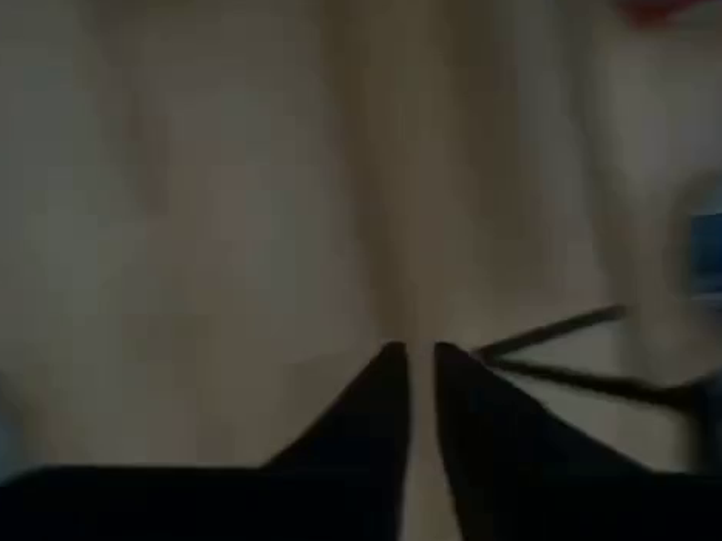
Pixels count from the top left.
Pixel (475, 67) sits 370 millimeters from the camera.
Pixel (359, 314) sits 332 millimeters from the camera.
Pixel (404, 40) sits 350 millimeters from the camera.
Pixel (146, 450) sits 283 millimeters from the camera.
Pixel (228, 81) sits 306 millimeters from the camera.
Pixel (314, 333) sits 321 millimeters from the camera.
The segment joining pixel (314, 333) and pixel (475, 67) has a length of 228 millimeters.
